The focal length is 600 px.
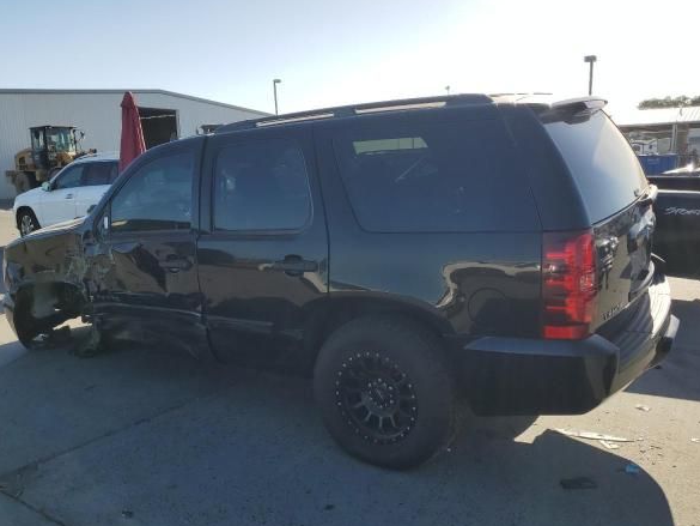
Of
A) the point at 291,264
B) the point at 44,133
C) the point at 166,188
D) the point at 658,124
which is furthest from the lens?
the point at 658,124

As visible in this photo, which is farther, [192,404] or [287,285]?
[192,404]

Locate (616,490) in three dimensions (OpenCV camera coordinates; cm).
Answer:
(138, 117, 311)

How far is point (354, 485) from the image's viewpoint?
3.24 m

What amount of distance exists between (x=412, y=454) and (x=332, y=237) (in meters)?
1.25

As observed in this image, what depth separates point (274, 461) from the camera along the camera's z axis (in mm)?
3522

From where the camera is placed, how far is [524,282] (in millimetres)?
2801

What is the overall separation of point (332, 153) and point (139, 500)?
7.04 ft

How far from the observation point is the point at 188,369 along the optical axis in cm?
511

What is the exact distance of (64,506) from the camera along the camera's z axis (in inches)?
122

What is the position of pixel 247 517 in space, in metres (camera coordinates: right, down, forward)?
(-0.51, 1.27, 2.98)

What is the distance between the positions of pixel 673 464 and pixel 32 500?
138 inches

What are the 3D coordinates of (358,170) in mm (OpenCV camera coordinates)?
(46, -513, 3366)

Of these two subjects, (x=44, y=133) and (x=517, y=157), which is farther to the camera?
(x=44, y=133)

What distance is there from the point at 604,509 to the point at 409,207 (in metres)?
1.78

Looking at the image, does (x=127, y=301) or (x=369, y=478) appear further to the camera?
(x=127, y=301)

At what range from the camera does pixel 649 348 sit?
3.20 m

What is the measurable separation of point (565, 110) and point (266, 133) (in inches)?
68.4

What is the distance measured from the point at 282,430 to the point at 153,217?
1.77 metres

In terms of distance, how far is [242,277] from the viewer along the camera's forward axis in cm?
374

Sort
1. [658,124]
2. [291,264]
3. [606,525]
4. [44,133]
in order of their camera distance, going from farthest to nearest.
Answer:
[658,124] → [44,133] → [291,264] → [606,525]

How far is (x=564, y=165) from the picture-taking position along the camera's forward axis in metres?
2.84

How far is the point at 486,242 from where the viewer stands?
2.89 m
